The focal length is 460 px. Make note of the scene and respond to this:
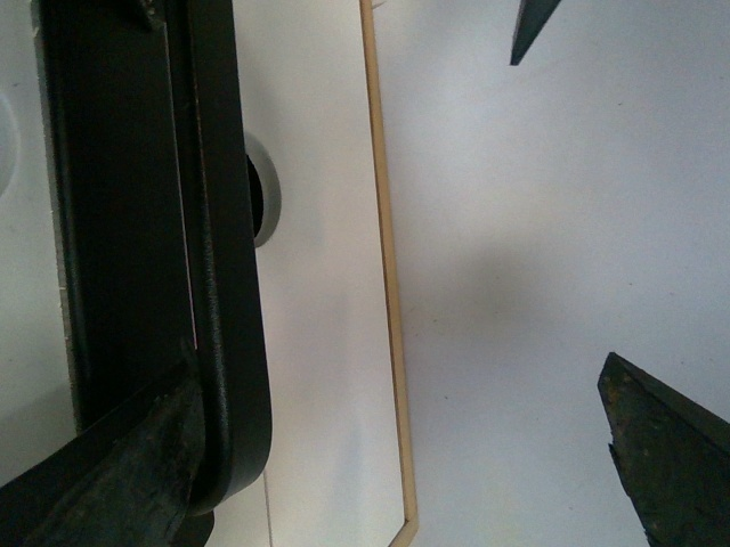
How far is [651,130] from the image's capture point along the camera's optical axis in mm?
194

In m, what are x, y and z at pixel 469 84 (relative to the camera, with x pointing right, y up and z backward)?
(0.053, 0.099, -0.229)

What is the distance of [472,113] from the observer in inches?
9.04

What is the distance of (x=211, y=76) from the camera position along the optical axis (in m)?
0.089

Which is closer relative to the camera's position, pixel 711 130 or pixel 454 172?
pixel 711 130

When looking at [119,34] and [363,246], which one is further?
[363,246]

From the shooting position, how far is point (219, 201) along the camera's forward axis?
0.287 ft

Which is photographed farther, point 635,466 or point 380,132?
point 380,132

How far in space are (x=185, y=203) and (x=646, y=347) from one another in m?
0.200

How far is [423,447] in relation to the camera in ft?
0.826

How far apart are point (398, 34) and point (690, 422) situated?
0.235 meters

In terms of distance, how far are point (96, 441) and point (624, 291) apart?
207mm

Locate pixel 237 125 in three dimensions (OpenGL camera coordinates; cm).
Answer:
(-2.6, 3.2, -9.4)

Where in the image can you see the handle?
[172,228]

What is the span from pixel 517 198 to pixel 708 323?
0.315ft

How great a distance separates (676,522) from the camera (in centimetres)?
7.8

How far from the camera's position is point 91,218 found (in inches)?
3.55

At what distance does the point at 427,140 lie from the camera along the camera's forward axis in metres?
0.241
